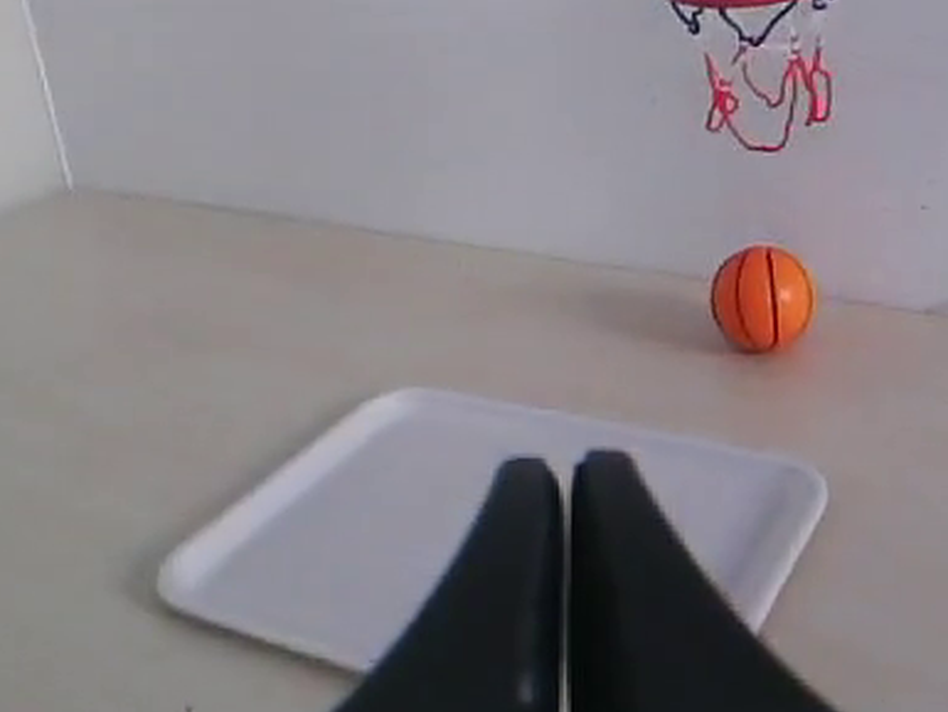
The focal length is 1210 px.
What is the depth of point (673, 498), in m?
0.576
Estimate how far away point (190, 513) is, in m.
0.609
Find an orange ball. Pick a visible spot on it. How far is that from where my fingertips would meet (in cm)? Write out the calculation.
Where the fingertips would meet: pixel (557, 541), depth ≈ 12.0 cm
Orange ball: pixel (759, 294), depth ≈ 70.4 cm
Forward = object depth - fingertip depth = 70.4 - 12.0 = 58.4 cm
Right of the fingertips ≈ 11.5 cm
Down from the fingertips ≈ 1.2 cm
Straight-line distance = sqrt(forward^2 + right^2 + down^2) = sqrt(58.4^2 + 11.5^2 + 1.2^2) = 59.5 cm
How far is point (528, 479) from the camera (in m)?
0.109
